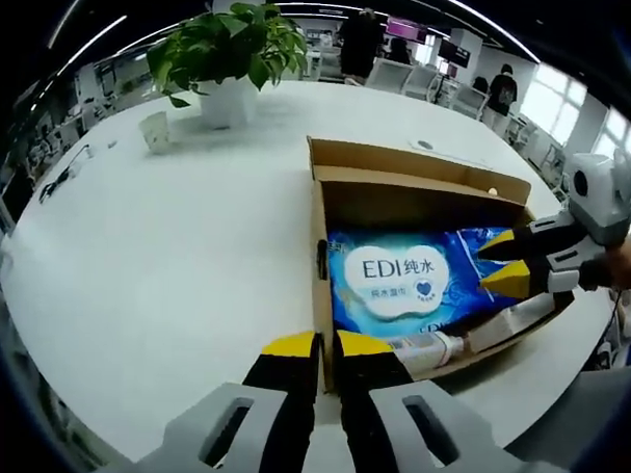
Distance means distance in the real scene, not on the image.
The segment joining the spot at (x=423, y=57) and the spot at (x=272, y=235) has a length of 6.176 m.
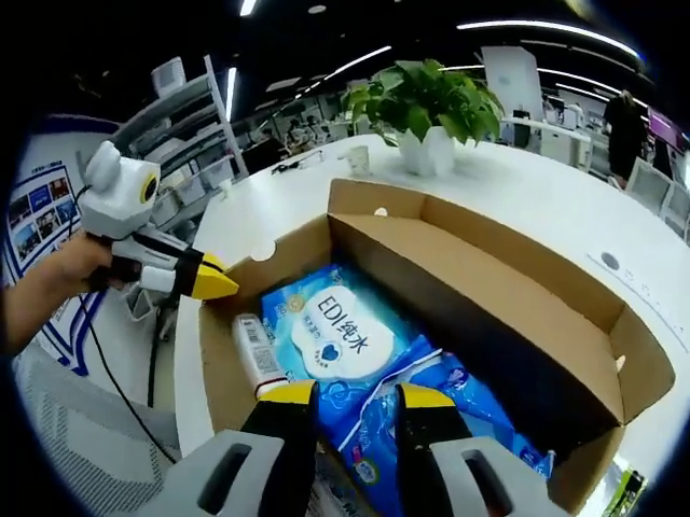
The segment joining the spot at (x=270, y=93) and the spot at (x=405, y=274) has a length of 6.759 m.
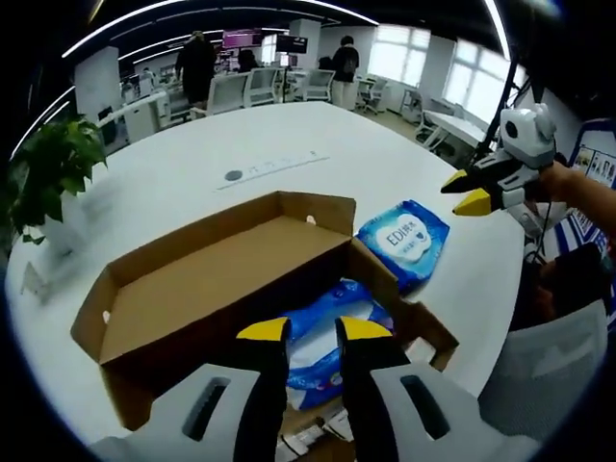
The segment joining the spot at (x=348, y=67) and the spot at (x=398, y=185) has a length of 3.201 m.
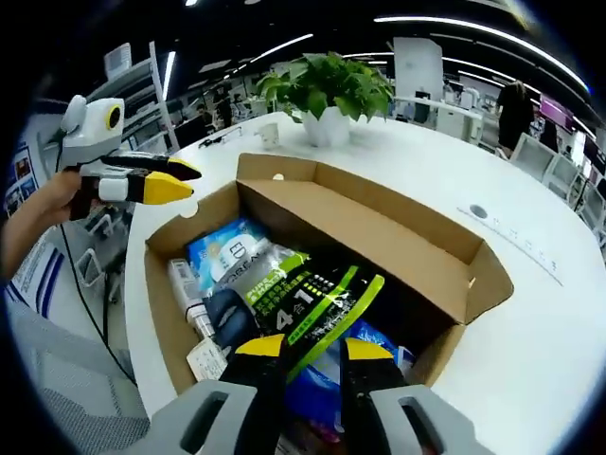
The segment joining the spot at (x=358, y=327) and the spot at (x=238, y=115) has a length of 6.014 m.
